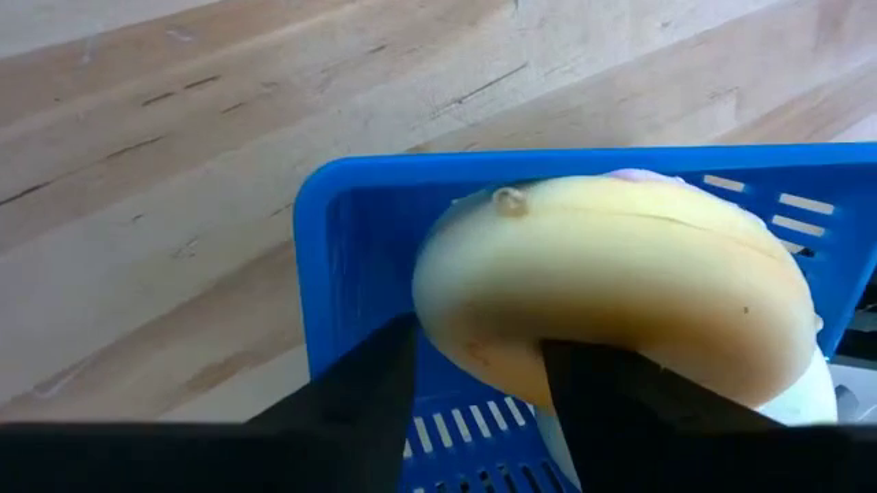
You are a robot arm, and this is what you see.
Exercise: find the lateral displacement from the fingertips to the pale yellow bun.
right: 0.020 m

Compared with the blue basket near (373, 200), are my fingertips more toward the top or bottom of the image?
bottom

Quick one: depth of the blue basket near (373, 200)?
0.121 m

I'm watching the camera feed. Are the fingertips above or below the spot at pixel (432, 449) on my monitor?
above

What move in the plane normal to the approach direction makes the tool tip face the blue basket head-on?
left: 0.029 m, then up: 0.027 m

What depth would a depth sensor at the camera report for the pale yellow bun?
0.073 m

